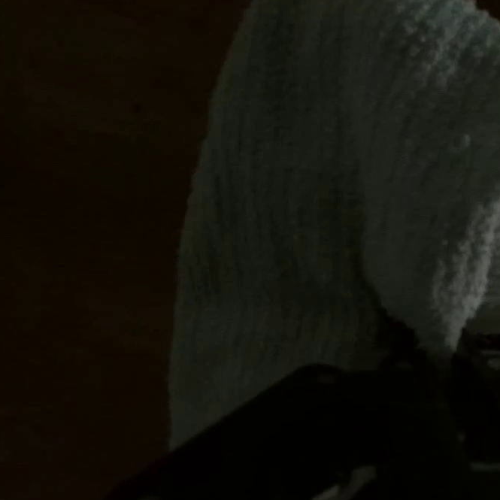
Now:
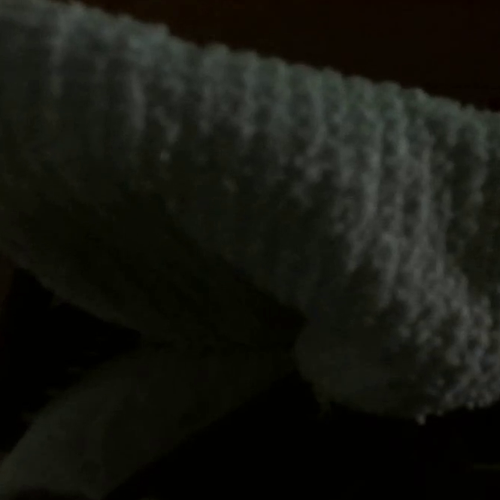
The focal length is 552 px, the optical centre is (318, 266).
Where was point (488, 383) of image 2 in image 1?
on the gripper
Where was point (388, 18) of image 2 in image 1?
out of view
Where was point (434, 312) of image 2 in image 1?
moved
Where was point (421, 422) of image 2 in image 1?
on the gripper
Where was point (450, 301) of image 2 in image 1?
moved
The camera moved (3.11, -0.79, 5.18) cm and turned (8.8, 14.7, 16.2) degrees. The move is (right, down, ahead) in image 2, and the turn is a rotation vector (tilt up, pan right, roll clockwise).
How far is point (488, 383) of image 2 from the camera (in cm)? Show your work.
Match in image 1: it moves with the camera, so can't triangulate
Depth ~ 8.4 cm
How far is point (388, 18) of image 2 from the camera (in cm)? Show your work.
Match in image 1: out of view, so can't triangulate
Depth ~ 24.5 cm
